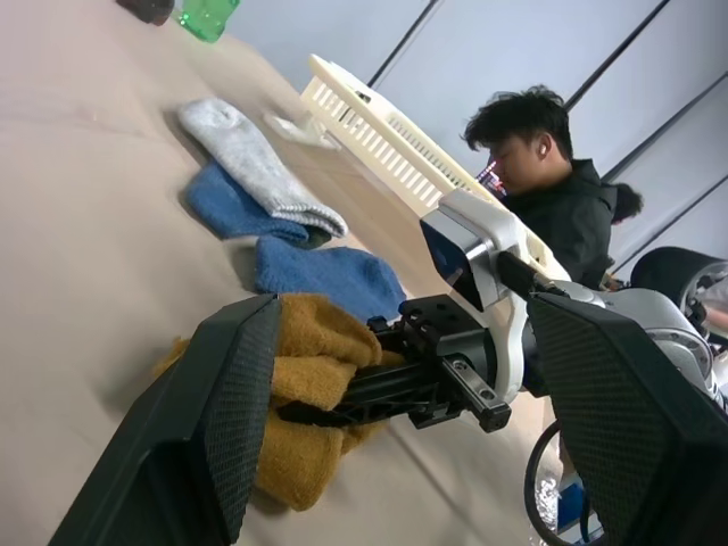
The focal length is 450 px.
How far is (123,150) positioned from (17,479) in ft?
0.715

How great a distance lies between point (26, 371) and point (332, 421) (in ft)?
0.352

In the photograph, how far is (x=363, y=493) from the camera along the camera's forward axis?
0.665 feet

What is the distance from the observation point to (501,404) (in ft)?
0.600

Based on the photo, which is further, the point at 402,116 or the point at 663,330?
the point at 402,116

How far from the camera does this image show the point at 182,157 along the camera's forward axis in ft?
1.069

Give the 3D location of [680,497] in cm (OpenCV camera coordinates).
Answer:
(4.3, 3.0, 6.0)

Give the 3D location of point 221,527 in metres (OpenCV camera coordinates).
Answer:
(-0.022, 0.038, 0.067)

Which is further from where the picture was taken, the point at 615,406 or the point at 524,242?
the point at 524,242

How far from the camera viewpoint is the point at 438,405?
0.207m

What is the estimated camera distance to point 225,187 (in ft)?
1.018

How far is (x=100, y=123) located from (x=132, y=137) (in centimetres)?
2.0

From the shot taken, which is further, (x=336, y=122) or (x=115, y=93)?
(x=336, y=122)

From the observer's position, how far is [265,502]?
0.167 meters

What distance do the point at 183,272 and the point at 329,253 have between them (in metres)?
0.143

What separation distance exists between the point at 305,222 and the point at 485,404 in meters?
0.201

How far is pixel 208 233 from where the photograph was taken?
0.910 feet

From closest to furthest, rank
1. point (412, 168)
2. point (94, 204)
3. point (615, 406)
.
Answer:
point (615, 406)
point (94, 204)
point (412, 168)

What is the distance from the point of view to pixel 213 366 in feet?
0.226

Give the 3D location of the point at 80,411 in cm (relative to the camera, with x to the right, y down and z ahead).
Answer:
(-9.3, 4.4, 14.4)

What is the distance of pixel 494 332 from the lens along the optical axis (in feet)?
0.724

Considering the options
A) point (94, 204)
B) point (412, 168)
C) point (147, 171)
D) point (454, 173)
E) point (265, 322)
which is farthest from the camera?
point (454, 173)

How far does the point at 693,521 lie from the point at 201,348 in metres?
0.075
